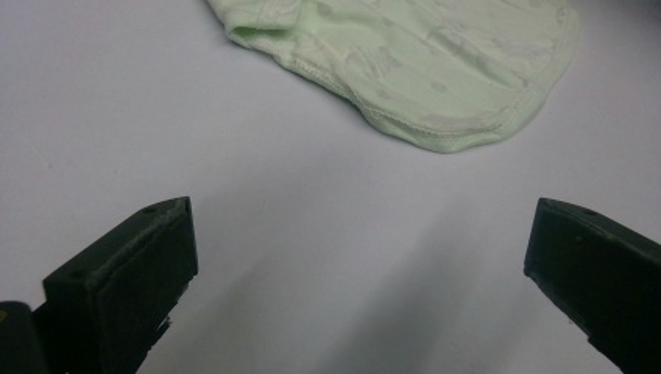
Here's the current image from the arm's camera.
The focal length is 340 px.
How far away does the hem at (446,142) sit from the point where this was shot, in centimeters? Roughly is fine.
About 15 cm.
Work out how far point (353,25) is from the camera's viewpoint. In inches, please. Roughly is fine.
About 7 in.
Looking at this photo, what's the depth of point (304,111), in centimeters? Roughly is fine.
About 16 cm.
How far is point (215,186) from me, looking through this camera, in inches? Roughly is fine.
About 5 in.
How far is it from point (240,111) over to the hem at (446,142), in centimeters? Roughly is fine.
About 9 cm.
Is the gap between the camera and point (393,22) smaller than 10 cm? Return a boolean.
False
